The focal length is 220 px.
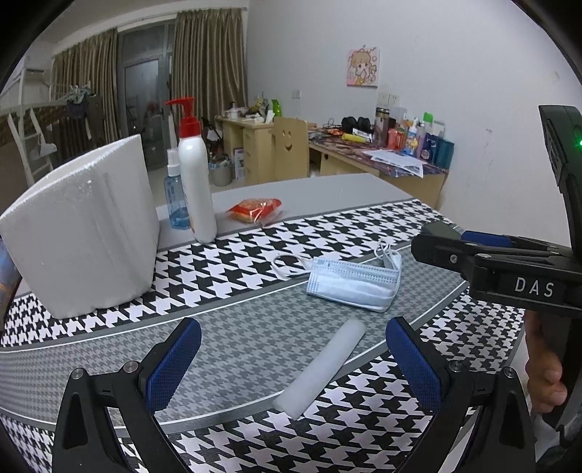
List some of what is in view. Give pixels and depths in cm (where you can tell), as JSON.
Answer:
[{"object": "white foam roll", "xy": [319, 367], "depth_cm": 16.2}, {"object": "foam box", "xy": [83, 226]}]

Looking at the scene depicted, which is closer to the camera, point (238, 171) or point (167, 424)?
point (167, 424)

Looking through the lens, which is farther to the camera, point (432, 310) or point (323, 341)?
point (432, 310)

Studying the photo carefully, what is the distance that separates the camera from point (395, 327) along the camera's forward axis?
3.77 inches

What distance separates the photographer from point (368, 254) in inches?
11.51

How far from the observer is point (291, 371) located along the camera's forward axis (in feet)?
0.548

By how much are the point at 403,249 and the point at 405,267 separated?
0.139 ft

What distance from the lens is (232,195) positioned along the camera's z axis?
0.421 metres

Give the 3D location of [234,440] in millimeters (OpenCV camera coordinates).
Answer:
(-42, 136, 116)

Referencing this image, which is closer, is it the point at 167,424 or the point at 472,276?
the point at 472,276

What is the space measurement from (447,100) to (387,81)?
0.415m

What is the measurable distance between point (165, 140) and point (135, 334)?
374.3 centimetres

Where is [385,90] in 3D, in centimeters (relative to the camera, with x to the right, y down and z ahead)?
(55.5, -97.0, 99.2)

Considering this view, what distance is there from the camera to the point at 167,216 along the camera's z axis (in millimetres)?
357

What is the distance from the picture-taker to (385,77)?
948 millimetres

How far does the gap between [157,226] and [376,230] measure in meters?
0.349

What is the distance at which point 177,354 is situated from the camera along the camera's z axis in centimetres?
8.0

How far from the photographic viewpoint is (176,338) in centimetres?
8.4
